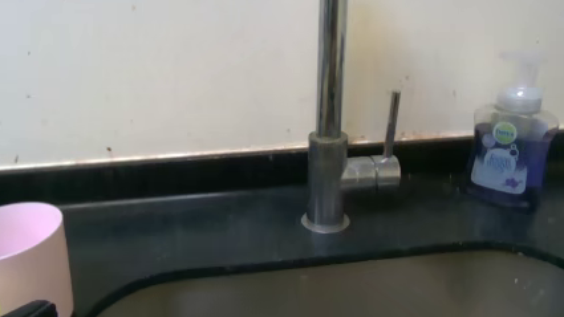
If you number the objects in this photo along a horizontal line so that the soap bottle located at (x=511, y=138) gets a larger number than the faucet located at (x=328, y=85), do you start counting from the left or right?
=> left
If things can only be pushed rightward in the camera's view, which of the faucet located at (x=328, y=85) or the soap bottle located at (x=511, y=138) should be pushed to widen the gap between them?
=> the soap bottle
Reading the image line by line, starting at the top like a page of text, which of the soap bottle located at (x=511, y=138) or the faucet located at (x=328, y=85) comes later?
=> the soap bottle
